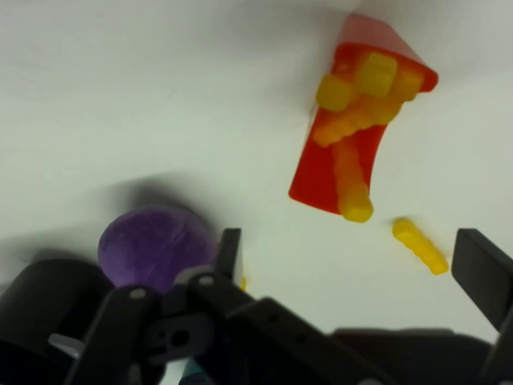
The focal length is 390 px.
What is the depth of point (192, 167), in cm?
26.1
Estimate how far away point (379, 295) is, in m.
0.322
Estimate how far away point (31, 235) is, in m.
0.330
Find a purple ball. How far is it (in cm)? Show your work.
Pixel: (156, 242)
Edges: (107, 275), (201, 219)
Apparent size = √((201 − 107)² + (275 − 219)²) = 109 px
Real size ≈ 7.1 cm
Distance from the camera = focal length × real size / apparent size = 390 × 7.1 / 109 = 25.4 cm
